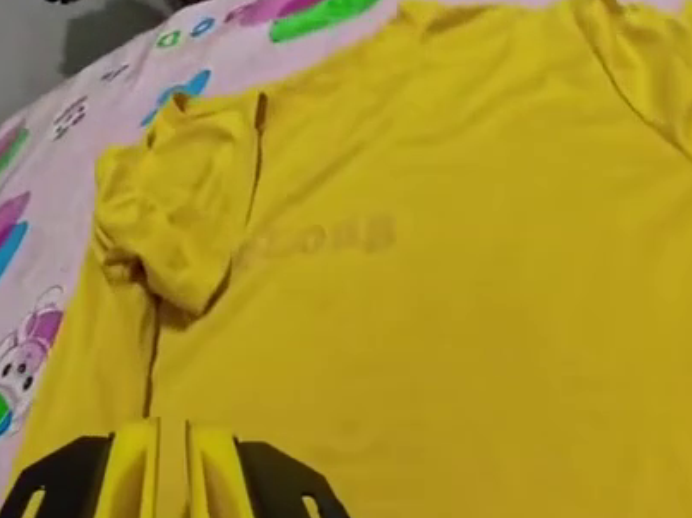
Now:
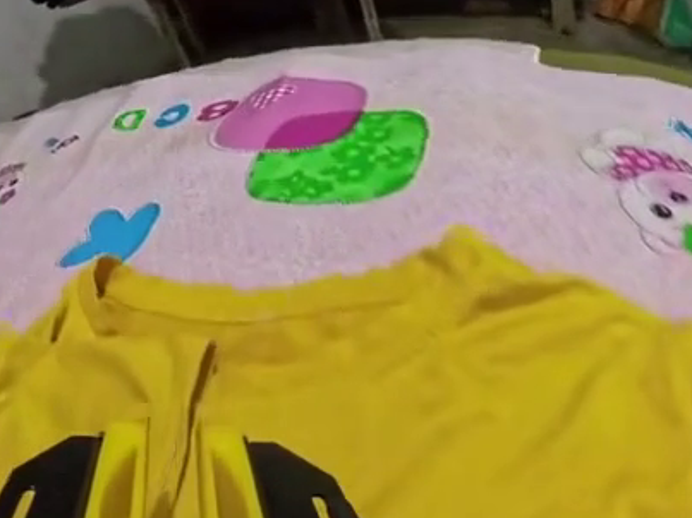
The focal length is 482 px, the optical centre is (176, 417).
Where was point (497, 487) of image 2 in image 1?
[466, 89]
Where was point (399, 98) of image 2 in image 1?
out of view
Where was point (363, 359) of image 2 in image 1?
[366, 70]
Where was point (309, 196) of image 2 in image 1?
[315, 29]
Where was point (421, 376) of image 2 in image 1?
[404, 64]
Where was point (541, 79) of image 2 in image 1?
out of view
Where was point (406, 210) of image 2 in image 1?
[378, 11]
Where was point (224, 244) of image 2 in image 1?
[262, 66]
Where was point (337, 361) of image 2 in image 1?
[350, 77]
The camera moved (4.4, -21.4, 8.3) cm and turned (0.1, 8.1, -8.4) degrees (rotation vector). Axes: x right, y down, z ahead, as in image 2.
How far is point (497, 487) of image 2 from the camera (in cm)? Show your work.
Same point in image 1: (466, 89)
Lens distortion: too large to triangulate
Depth by eye ≈ 17.9 cm
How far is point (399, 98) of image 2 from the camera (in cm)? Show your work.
Same point in image 1: out of view, so can't triangulate
Depth by eye ≈ 34.1 cm
